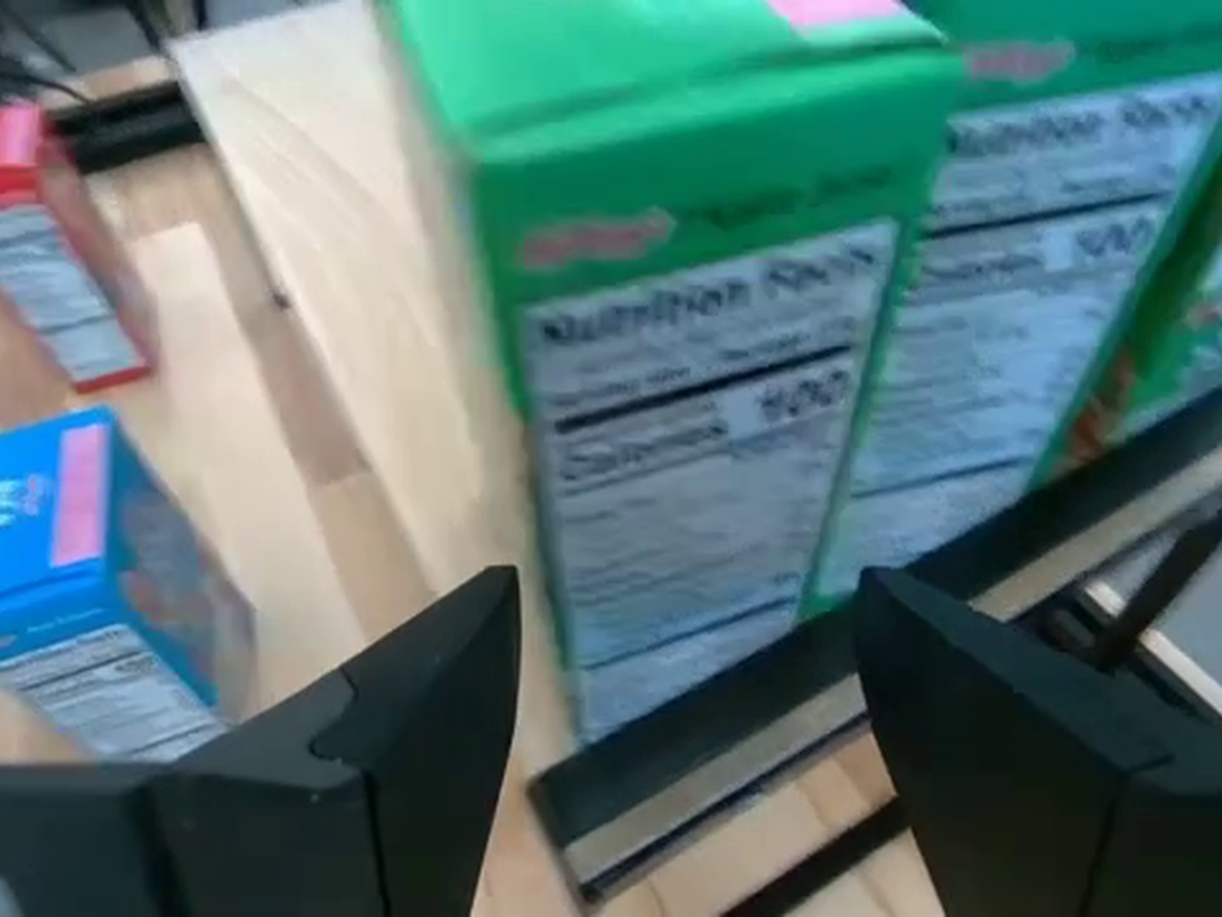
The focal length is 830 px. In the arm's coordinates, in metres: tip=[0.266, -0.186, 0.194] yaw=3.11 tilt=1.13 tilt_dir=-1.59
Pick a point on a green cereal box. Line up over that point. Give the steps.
Green cereal box: at (688, 143)
Spot straight below the gripper: (696, 603)
Offset right in the picture ~ -0.003 m
Offset up in the picture ~ 0.003 m
Picture right, in the arm's axes = (cos(yaw), sin(yaw)) = (cos(3.11), sin(3.11)) = (-1.000, 0.032)
Picture up, in the arm's axes = (-sin(yaw), cos(yaw)) = (-0.032, -1.000)
Move = offset right * picture right + offset up * picture up = -0.003 * (-1.000, 0.032) + 0.003 * (-0.032, -1.000) = (0.003, -0.003) m
Target = tip + move = (0.266, -0.186) + (0.003, -0.003) = (0.269, -0.189) m
Length of the move = sqrt(0.003**2 + (-0.003)**2) = 0.004 m
Lined up before the move (within 0.02 m)? 0.004 < 0.02, so yes
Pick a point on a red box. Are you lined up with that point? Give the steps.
Red box: at (3, 194)
Spot straight below the gripper: (696, 603)
Offset right in the picture ~ -0.285 m
Offset up in the picture ~ 0.270 m
Picture right, in the arm's axes = (cos(yaw), sin(yaw)) = (cos(3.11), sin(3.11)) = (-1.000, 0.032)
Picture up, in the arm's axes = (-sin(yaw), cos(yaw)) = (-0.032, -1.000)
Move = offset right * picture right + offset up * picture up = -0.285 * (-1.000, 0.032) + 0.270 * (-0.032, -1.000) = (0.276, -0.279) m
Target = tip + move = (0.266, -0.186) + (0.276, -0.279) = (0.542, -0.465) m
Length of the move = sqrt(0.276**2 + (-0.279)**2) = 0.392 m
Lined up (within 0.02 m)? 0.392 >= 0.02, so no
